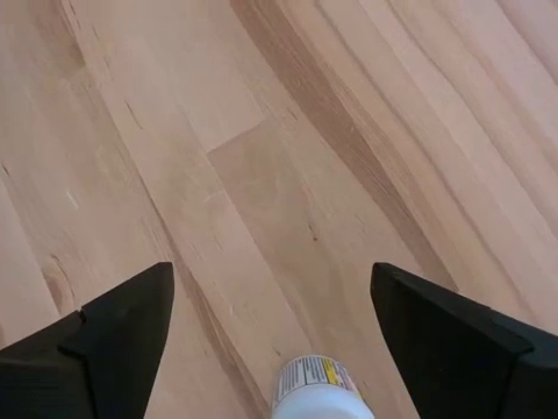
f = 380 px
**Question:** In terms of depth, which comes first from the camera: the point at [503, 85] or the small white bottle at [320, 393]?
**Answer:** The small white bottle at [320, 393].

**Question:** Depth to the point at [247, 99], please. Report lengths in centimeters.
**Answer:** Around 25.3 cm.

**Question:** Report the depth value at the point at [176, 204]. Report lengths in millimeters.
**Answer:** Around 245 mm.

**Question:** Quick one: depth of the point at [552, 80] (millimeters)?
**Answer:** Around 249 mm.

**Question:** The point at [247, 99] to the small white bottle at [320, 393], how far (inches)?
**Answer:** Around 7.1 in.

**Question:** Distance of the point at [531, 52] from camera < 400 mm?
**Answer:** Yes.

